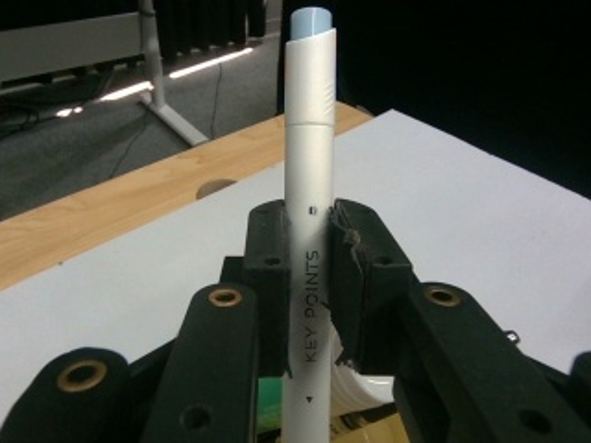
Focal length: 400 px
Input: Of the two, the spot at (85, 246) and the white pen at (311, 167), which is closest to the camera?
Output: The white pen at (311, 167)
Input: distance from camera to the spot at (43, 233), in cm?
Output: 31.6 cm
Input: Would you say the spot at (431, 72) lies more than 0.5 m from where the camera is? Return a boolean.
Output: True
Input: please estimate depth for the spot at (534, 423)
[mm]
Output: 50 mm
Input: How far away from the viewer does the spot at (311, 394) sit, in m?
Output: 0.090 m
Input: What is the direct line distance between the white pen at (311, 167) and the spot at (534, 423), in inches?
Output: 2.3 in
